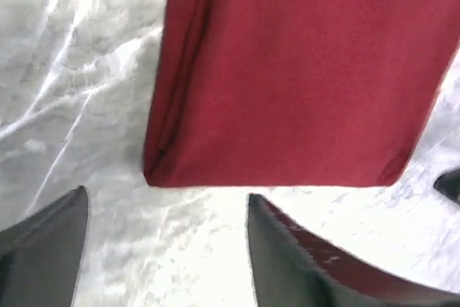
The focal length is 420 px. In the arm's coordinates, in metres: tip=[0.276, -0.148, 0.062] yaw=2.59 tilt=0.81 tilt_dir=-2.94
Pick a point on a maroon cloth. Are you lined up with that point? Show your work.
Maroon cloth: pixel (321, 5)
Spot straight below the gripper: (93, 152)
Offset right in the image: about 0.122 m
Offset up in the image: about 0.062 m
Image right, in the arm's axes = (cos(yaw), sin(yaw)) = (cos(2.59), sin(2.59)) = (-0.852, 0.524)
Image up, in the arm's axes = (-sin(yaw), cos(yaw)) = (-0.524, -0.852)
Move = offset right * image right + offset up * image up = 0.122 * (-0.852, 0.524) + 0.062 * (-0.524, -0.852) = (-0.136, 0.011) m
Target = tip + move = (0.276, -0.148) + (-0.136, 0.011) = (0.140, -0.137) m
Length of the move = sqrt((-0.136)^2 + 0.011^2) = 0.136 m
Lined up (within 0.02 m)? 0.136 >= 0.02, so no
